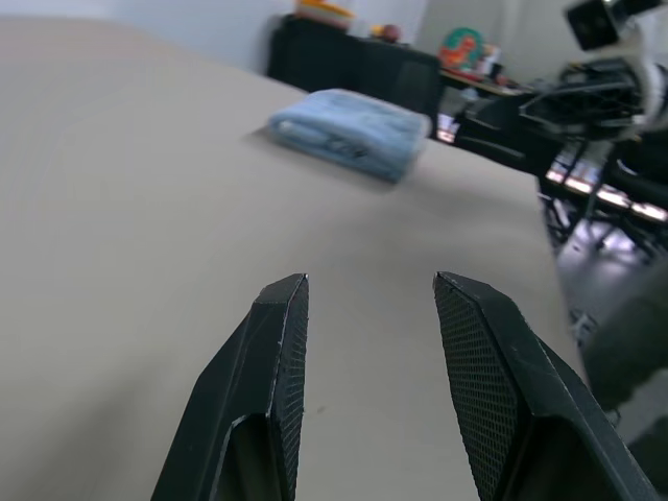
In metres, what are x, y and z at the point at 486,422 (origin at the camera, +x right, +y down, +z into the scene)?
(0.026, 0.029, 0.069)

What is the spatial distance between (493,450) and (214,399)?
0.151 ft

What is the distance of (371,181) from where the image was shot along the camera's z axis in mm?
441

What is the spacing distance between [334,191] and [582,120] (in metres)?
0.216

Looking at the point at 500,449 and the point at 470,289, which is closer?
the point at 500,449

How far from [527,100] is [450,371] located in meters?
0.317

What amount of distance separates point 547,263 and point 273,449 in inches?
14.70

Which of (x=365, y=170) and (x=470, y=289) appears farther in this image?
(x=365, y=170)

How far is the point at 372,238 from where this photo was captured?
0.322 metres

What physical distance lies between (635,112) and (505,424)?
361mm

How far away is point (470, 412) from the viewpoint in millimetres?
78

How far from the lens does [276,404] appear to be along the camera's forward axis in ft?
0.203

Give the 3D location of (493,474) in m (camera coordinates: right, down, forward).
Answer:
(0.026, 0.036, 0.067)

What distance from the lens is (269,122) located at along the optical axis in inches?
17.53

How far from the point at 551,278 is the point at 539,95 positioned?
0.501 feet

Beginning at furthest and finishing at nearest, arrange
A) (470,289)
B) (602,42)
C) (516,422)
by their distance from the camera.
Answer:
(602,42)
(470,289)
(516,422)

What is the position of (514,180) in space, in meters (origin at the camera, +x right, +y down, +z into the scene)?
(0.278, -0.112, 0.635)

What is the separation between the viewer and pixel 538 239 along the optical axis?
0.420 metres

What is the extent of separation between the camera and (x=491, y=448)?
6.8cm

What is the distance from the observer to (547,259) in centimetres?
38.3

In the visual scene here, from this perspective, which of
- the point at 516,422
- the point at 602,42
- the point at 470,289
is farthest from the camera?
the point at 602,42

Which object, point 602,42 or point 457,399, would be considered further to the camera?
point 602,42

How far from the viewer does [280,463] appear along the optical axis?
0.063 meters
